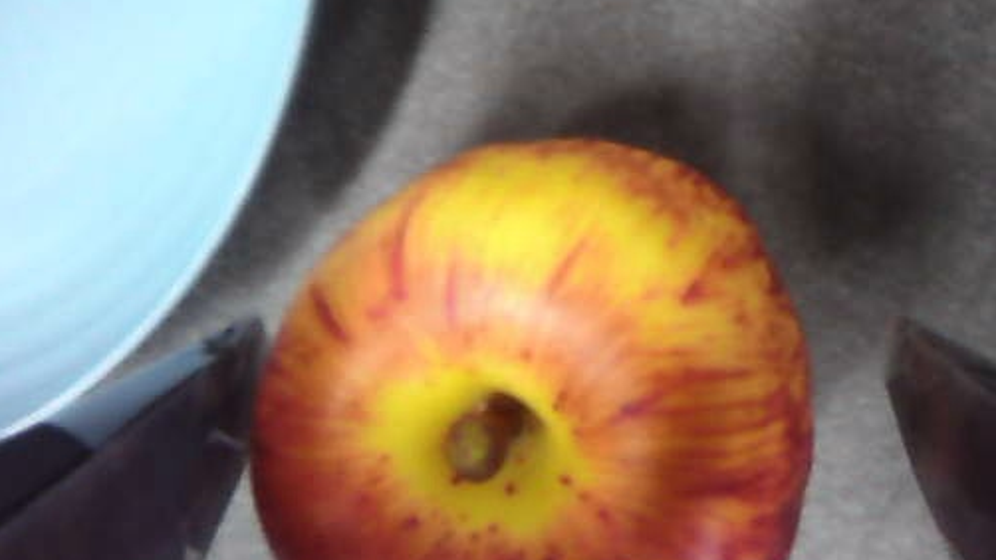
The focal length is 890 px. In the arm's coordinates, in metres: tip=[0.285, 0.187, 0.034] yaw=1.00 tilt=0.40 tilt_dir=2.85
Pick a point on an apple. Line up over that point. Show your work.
Apple: pixel (538, 392)
Spot straight below the gripper: (582, 342)
Gap right in the image: about -0.001 m
Gap up in the image: about 0.002 m
Image right, in the arm's axes = (cos(yaw), sin(yaw)) = (cos(1.00), sin(1.00)) = (0.540, 0.841)
Image up, in the arm's axes = (-sin(yaw), cos(yaw)) = (-0.841, 0.540)
Move = gap right * image right + gap up * image up = -0.001 * (0.540, 0.841) + 0.002 * (-0.841, 0.540) = (-0.002, 0.000) m
Goal = tip + move = (0.285, 0.187) + (-0.002, 0.000) = (0.283, 0.187) m
Distance to move = sqrt((-0.002)^2 + 0.000^2) = 0.002 m
Lined up before the move (within 0.02 m)? 0.002 < 0.02, so yes
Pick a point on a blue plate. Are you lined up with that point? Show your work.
Blue plate: pixel (92, 34)
Spot straight below the gripper: (582, 342)
Gap right in the image: about -0.094 m
Gap up in the image: about 0.050 m
Image right, in the arm's axes = (cos(yaw), sin(yaw)) = (cos(1.00), sin(1.00)) = (0.540, 0.841)
Image up, in the arm's axes = (-sin(yaw), cos(yaw)) = (-0.841, 0.540)
Move = gap right * image right + gap up * image up = -0.094 * (0.540, 0.841) + 0.050 * (-0.841, 0.540) = (-0.093, -0.052) m
Goal = tip + move = (0.285, 0.187) + (-0.093, -0.052) = (0.192, 0.135) m
Distance to move = sqrt((-0.093)^2 + (-0.052)^2) = 0.107 m
Lined up (within 0.02 m)? 0.107 >= 0.02, so no
